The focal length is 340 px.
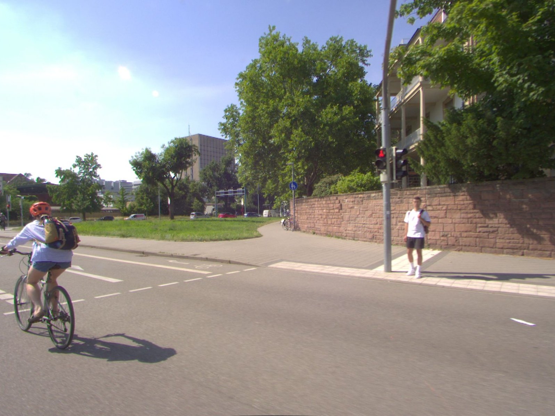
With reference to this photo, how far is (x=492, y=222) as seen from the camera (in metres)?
11.4

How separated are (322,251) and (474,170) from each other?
587 centimetres

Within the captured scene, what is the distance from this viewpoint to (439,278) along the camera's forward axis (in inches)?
323

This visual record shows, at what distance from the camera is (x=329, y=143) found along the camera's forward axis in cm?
2769

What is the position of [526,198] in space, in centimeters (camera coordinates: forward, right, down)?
(1065, 768, -29)

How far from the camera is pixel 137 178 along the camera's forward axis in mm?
45283

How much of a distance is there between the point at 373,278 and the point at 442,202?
594cm

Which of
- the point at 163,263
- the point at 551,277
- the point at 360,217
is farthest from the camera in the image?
the point at 360,217

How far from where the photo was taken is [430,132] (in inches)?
449

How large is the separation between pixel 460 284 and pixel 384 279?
1620mm

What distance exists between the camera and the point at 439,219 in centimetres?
1280

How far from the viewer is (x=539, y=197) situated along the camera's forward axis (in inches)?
410

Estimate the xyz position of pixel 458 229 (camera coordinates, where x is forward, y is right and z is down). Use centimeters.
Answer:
(1222, 642, 75)

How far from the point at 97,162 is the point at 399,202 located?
3071 inches

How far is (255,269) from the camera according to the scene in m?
10.0

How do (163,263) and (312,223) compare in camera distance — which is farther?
(312,223)

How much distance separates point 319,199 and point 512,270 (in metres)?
11.7

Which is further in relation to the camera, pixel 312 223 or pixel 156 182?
pixel 156 182

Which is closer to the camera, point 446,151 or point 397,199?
point 446,151

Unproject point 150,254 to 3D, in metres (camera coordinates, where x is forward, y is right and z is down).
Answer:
(13.90, -5.23, 1.84)

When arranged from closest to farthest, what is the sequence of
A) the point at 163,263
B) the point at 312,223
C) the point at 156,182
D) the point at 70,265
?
1. the point at 70,265
2. the point at 163,263
3. the point at 312,223
4. the point at 156,182

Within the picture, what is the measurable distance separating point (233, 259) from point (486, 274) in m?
7.25

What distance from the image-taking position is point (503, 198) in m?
11.1
